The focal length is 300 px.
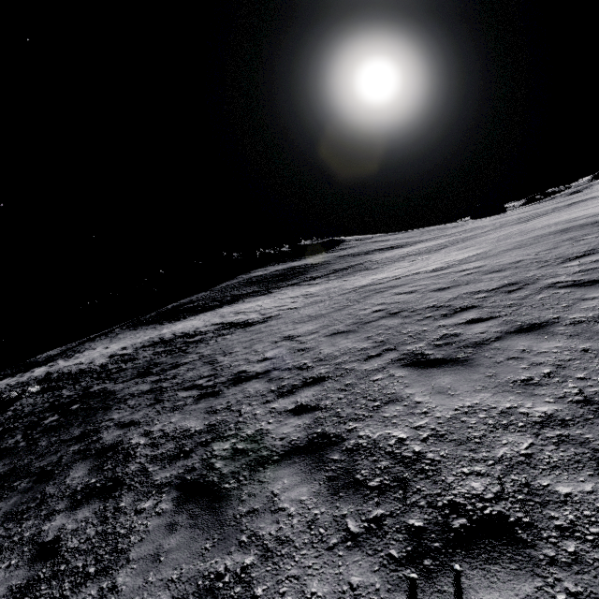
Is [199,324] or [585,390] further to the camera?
[199,324]

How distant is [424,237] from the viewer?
2255 inches

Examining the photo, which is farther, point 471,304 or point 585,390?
point 471,304

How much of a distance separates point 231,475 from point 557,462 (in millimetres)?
3765

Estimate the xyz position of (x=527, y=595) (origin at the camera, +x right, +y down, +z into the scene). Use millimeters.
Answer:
(1423, 1850, 1870)

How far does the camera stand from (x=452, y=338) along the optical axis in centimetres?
586

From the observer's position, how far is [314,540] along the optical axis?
2.82m

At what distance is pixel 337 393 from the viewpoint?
17.6ft

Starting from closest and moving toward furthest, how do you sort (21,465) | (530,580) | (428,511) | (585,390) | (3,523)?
(530,580)
(428,511)
(585,390)
(3,523)
(21,465)

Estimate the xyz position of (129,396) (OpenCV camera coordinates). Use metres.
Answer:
(-6.47, 3.69, 11.41)

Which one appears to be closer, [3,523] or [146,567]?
[146,567]

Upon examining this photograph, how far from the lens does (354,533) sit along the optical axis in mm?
2725

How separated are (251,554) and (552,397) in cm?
364

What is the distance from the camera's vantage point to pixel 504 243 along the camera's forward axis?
16.6 meters

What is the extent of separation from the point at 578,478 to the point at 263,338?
1097 centimetres

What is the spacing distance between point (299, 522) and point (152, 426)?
578cm

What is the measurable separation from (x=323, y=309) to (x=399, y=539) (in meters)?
12.4

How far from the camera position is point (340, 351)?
7477mm

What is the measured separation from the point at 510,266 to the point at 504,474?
9582 millimetres

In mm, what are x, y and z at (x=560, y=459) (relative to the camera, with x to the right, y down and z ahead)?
(2283, 1398, 2623)

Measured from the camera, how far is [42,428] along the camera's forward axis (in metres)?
11.8

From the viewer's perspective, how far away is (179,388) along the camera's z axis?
9.80 m

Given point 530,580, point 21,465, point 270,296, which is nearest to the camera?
point 530,580
